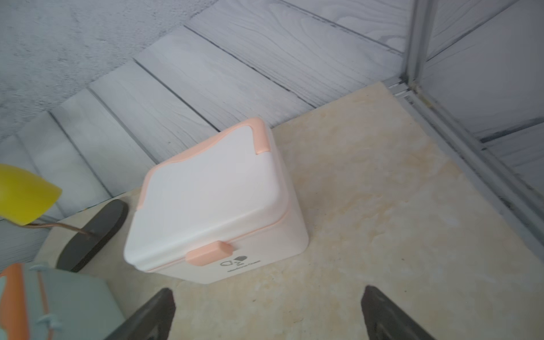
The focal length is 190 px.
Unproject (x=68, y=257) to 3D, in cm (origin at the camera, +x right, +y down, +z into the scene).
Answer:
(-52.2, 20.9, 47.5)

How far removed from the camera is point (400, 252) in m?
0.252

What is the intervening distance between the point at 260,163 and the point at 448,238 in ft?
0.830

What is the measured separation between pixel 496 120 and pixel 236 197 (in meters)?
0.404

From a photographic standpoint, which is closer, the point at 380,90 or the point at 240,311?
the point at 240,311

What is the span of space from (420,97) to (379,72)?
10.8 centimetres

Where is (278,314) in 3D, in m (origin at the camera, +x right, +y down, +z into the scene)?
(0.009, 0.188, 0.260)

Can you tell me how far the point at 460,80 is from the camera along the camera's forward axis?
1.113 feet

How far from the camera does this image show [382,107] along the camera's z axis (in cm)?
39.5

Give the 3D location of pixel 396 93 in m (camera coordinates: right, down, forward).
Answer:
(0.266, -0.151, 0.423)

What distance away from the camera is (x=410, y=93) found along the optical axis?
1.339ft

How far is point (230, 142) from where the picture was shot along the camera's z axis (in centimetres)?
25.0

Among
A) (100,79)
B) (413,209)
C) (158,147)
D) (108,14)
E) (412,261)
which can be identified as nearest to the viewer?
(412,261)

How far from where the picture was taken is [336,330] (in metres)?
0.230

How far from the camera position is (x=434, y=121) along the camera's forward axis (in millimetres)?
339

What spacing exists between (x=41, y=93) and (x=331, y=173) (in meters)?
0.615

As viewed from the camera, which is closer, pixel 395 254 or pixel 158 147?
pixel 395 254

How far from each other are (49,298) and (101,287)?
0.109 m

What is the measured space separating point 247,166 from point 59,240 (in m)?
0.763

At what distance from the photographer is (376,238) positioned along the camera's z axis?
0.270m

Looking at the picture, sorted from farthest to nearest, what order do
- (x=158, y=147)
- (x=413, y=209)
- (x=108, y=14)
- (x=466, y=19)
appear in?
(x=158, y=147)
(x=108, y=14)
(x=466, y=19)
(x=413, y=209)

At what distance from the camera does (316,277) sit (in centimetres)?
27.0

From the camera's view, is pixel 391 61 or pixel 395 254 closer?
pixel 395 254
